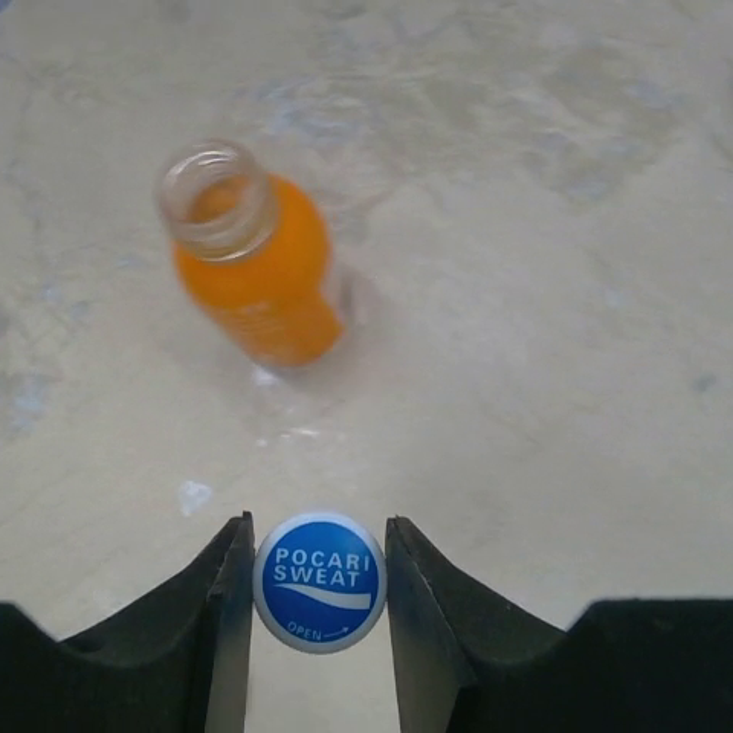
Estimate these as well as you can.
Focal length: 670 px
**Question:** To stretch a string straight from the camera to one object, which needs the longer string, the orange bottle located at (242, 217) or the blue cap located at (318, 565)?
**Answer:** the orange bottle

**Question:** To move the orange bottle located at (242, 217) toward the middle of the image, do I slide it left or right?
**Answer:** right

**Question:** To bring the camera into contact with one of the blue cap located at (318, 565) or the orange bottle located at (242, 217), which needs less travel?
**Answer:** the blue cap

